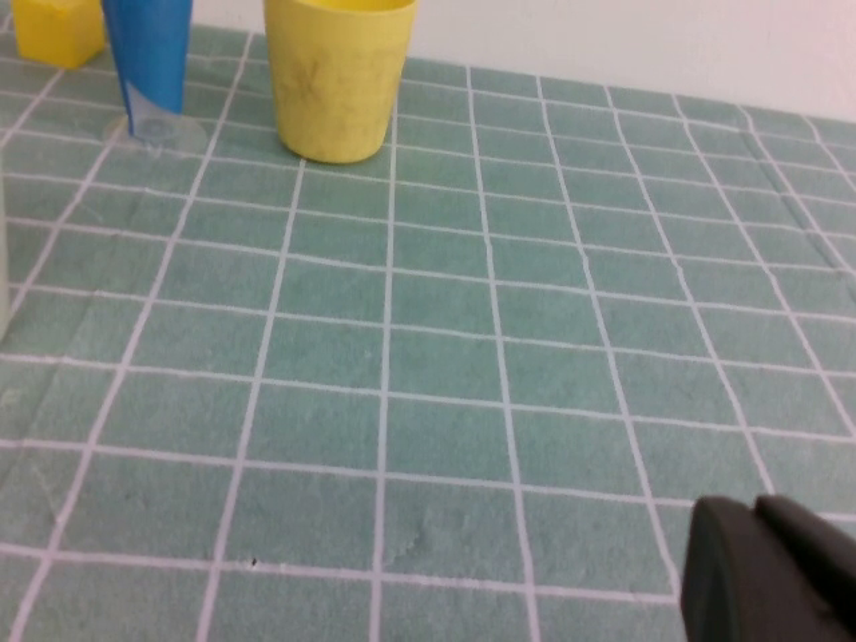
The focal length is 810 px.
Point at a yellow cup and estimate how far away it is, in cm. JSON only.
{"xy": [337, 52], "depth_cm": 39.1}
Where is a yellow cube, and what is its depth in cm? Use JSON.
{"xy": [60, 32], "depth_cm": 46.6}
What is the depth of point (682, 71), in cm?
59.1
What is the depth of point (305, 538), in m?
0.26
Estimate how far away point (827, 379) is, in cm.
37.4
